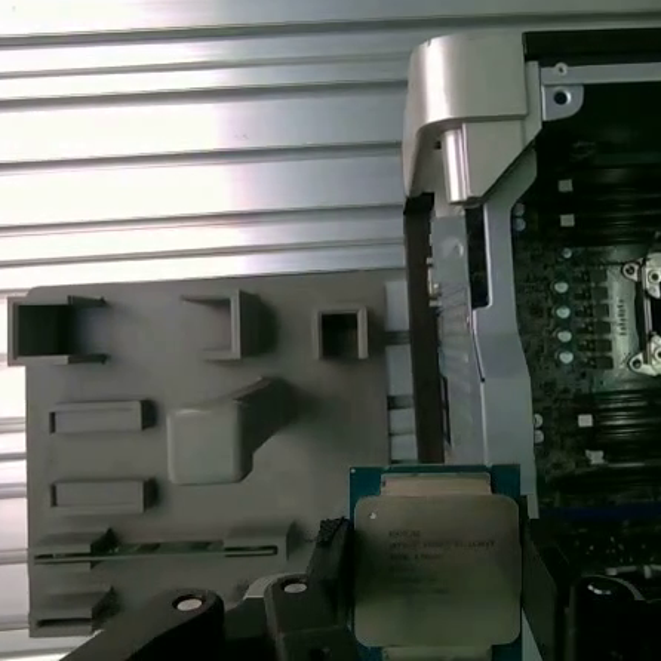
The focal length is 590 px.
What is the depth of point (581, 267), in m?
0.35
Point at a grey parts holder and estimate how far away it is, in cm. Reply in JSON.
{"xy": [193, 454], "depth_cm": 21.7}
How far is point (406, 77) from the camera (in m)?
0.37
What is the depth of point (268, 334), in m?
0.36
